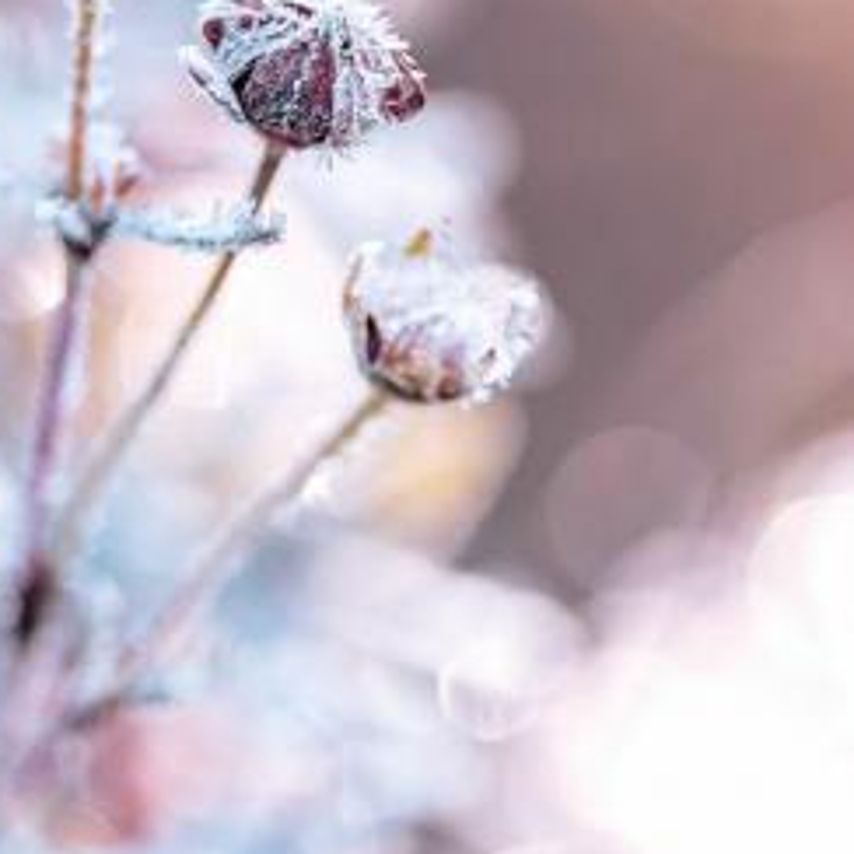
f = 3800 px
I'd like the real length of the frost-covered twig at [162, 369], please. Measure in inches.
0.8 inches
